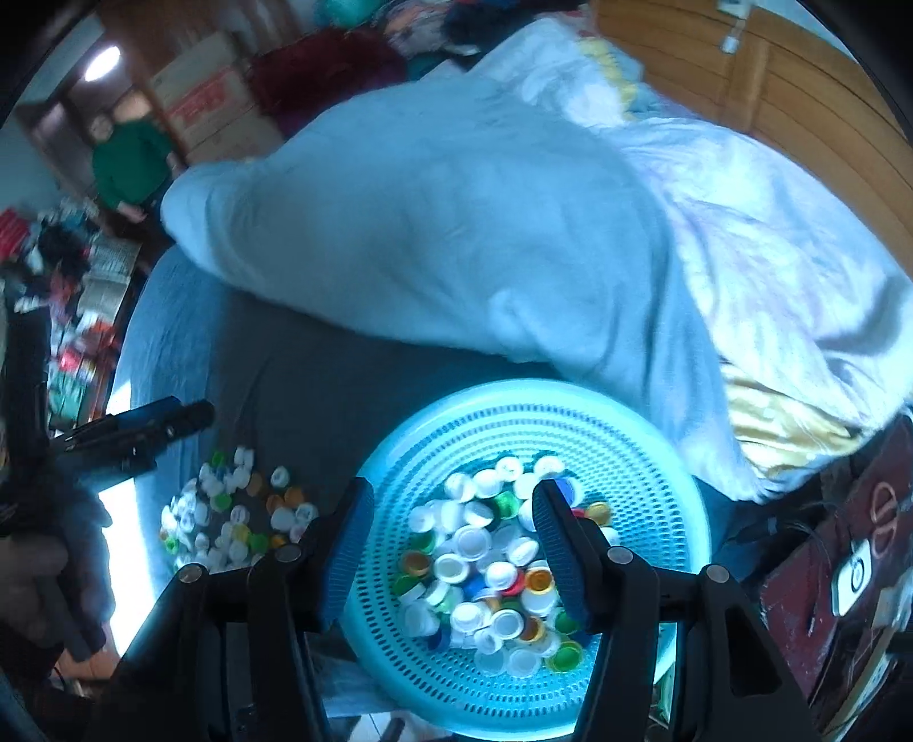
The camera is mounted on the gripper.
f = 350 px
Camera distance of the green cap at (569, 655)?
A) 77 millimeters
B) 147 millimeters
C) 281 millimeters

C) 281 millimeters

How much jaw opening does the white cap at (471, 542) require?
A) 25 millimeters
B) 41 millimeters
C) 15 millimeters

B) 41 millimeters

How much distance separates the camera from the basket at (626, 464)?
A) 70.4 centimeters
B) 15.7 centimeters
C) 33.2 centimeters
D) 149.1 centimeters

C) 33.2 centimeters

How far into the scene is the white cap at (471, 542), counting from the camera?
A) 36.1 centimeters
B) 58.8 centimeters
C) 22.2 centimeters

A) 36.1 centimeters

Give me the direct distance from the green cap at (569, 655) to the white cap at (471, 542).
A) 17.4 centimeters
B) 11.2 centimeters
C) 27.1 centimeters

A) 17.4 centimeters

